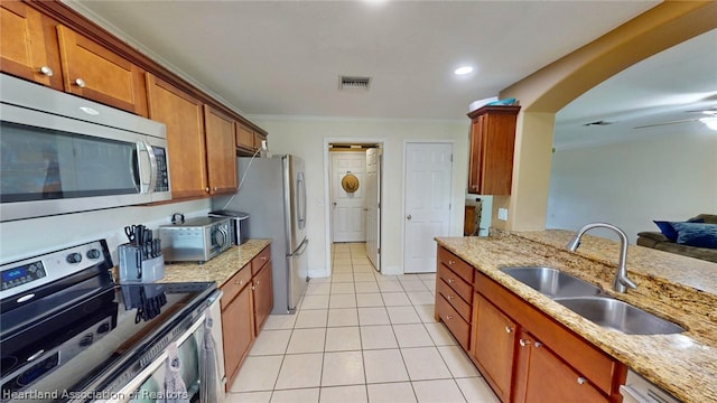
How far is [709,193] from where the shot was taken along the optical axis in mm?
4164

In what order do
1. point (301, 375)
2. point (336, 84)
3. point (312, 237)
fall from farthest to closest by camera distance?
point (312, 237) > point (336, 84) > point (301, 375)

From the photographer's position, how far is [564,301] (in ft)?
4.84

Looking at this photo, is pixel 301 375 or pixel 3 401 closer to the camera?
pixel 3 401

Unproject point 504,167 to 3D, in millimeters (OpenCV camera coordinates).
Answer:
(1404, -328, 2350)

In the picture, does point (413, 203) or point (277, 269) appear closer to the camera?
point (277, 269)

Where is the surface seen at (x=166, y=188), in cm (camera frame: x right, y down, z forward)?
(-107, -7, 137)

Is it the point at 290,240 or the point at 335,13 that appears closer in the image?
the point at 335,13

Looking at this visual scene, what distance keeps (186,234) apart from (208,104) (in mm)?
1040

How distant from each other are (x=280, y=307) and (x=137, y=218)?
5.33 ft

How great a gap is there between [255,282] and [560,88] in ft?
9.74

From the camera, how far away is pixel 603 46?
1.53 meters

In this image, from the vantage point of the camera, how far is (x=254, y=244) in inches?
94.3

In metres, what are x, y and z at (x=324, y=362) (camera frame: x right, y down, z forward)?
(-0.28, 1.32, 2.02)

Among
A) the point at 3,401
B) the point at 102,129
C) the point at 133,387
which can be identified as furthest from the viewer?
the point at 102,129

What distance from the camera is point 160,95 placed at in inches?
57.6

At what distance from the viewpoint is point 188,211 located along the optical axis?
7.45 ft

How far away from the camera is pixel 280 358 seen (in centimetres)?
205

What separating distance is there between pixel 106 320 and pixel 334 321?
1.88 m

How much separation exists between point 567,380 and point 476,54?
6.42 feet

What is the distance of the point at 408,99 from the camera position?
8.86 feet

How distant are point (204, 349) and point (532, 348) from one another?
5.73 feet

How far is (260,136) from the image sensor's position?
3.22 m
